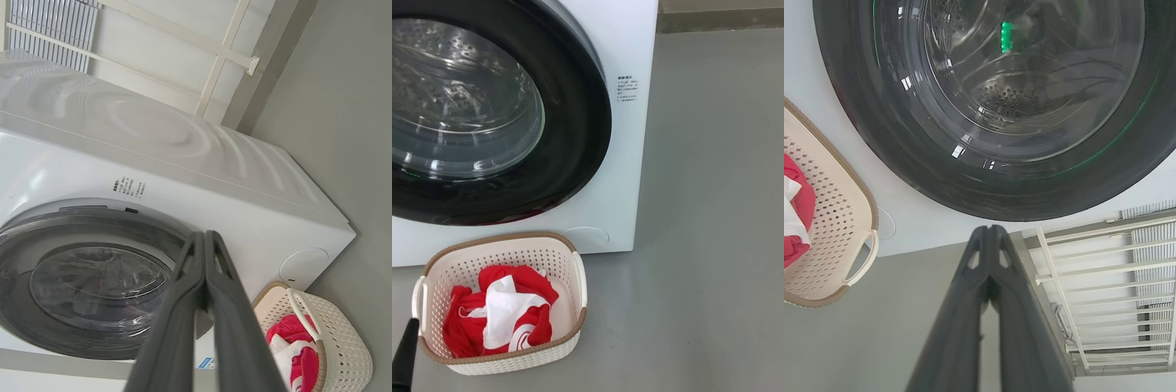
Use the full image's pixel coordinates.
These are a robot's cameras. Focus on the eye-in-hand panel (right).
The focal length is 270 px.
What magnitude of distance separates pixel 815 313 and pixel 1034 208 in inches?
18.27

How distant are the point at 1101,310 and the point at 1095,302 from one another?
0.389 feet

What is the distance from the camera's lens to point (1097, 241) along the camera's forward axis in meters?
1.632

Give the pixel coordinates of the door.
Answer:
(1163, 130)

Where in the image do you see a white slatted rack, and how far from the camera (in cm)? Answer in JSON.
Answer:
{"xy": [1119, 272], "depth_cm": 167.5}

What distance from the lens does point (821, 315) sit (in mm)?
514

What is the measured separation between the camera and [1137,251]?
159.9cm

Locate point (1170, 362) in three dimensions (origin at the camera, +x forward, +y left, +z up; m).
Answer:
(1.931, -1.526, -1.334)

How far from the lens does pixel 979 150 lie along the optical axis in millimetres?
461

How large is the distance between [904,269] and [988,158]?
1.608ft

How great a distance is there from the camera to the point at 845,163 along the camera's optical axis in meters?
0.473

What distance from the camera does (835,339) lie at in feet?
1.743

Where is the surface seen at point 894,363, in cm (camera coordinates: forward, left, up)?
(68.0, 22.9, -44.6)

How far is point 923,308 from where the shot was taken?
85.1 cm

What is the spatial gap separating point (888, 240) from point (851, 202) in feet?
0.390

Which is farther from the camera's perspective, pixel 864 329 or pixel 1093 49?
pixel 864 329

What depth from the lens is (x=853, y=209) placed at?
52.1cm

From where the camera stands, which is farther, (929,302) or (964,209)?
(929,302)
